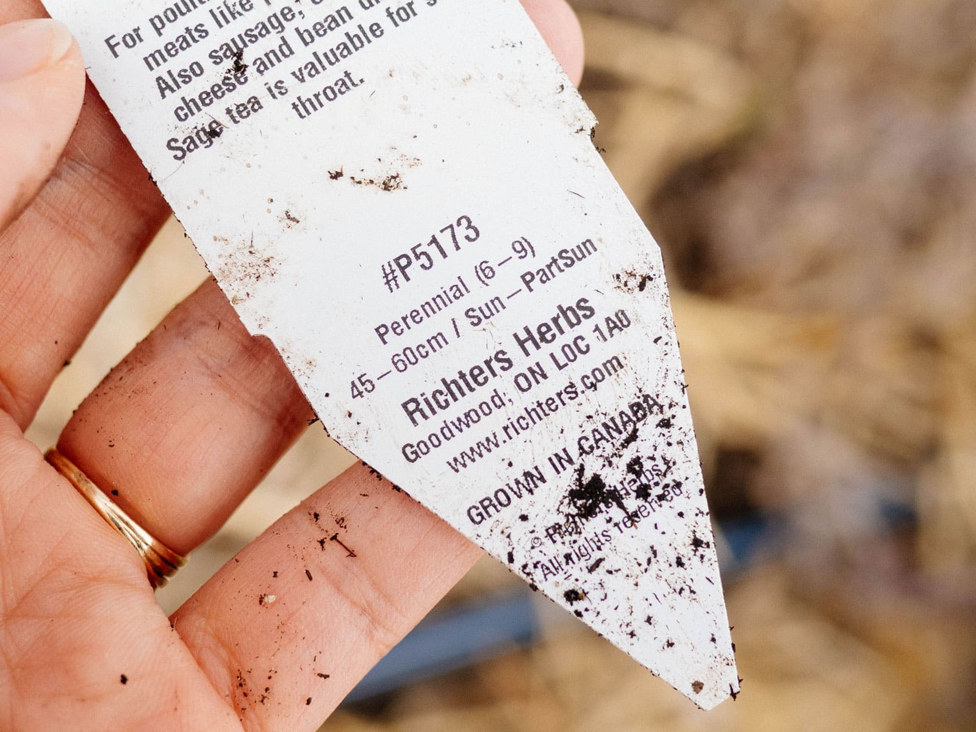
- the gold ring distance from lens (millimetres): 99
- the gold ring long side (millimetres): 19
